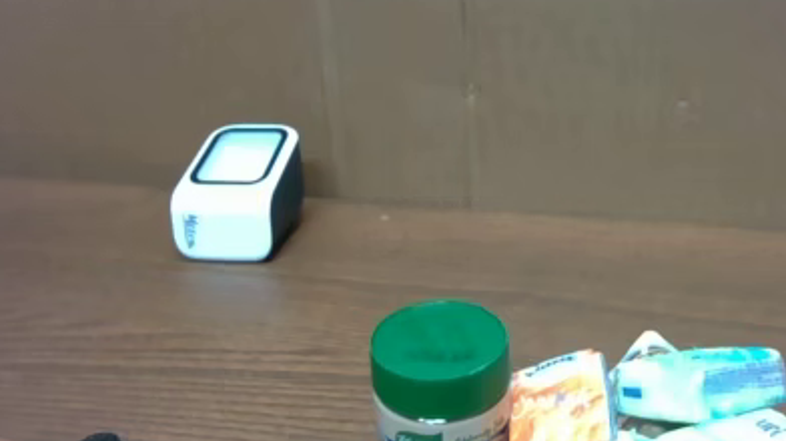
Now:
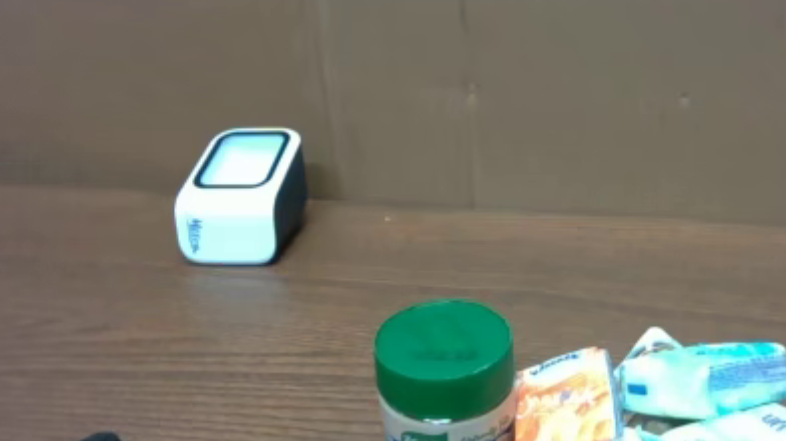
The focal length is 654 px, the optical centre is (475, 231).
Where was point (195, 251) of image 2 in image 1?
[191, 247]
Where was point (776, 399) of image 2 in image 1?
[770, 405]
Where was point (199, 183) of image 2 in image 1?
[195, 179]
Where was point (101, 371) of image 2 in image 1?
[94, 366]
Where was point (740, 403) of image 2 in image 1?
[735, 408]
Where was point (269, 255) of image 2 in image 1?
[265, 252]
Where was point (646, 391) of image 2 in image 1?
[641, 395]
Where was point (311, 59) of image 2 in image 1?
[311, 57]
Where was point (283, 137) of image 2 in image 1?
[281, 134]
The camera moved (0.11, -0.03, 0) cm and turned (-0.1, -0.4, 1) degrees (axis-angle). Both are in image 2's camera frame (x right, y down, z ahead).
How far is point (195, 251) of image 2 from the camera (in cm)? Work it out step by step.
Same point in image 1: (191, 247)
Lens distortion: small
Without the rotation = (191, 247) rotated by (0.1, 0.4, -1) degrees = (197, 251)
Parallax in x = 197 - 195 = 2 px, too small to triangulate
Estimated depth: about 56.0 cm
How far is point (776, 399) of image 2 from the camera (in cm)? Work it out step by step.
Same point in image 1: (770, 405)
Lens distortion: small
Without the rotation = (770, 405) rotated by (0.1, 0.4, -1) degrees = (778, 399)
Parallax in x = 778 - 776 = 2 px, too small to triangulate
Estimated depth: about 31.2 cm
